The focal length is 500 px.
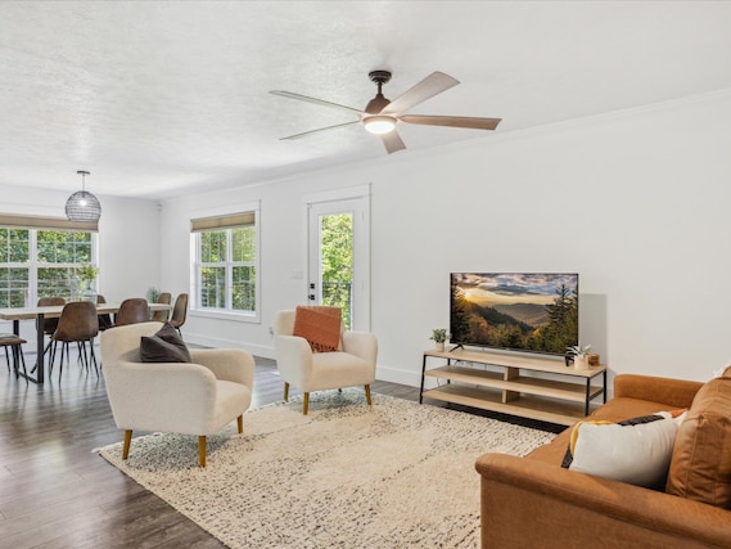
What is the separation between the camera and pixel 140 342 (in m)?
3.17

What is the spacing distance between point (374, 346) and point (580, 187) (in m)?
2.14

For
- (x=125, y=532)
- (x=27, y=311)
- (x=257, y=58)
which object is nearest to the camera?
(x=125, y=532)

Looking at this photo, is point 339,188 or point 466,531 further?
point 339,188

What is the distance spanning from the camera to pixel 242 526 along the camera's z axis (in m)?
2.31

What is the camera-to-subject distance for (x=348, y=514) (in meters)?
2.44

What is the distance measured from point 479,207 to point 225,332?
439 centimetres

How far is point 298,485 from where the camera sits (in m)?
2.75

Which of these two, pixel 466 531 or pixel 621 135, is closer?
pixel 466 531

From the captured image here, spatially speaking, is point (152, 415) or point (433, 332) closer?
point (152, 415)

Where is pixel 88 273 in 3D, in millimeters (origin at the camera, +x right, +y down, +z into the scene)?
(-3565, -16, 6352)

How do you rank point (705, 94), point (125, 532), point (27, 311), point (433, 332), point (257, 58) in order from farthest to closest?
point (27, 311)
point (433, 332)
point (705, 94)
point (257, 58)
point (125, 532)

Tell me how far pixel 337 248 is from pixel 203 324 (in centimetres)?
310

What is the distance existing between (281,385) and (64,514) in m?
2.73

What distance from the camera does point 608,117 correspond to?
3.88 meters

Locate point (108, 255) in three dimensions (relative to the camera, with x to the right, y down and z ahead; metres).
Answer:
(-4.10, -0.31, 7.90)

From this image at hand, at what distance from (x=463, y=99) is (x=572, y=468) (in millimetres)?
2661

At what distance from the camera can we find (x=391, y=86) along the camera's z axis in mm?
3213

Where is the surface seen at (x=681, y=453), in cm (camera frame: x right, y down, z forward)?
(90, 51, 144)

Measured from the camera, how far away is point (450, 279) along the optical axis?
4.61 m

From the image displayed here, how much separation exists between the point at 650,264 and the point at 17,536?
4163 mm

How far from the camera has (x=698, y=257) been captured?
3549 millimetres

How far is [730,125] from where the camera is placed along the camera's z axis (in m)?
3.43
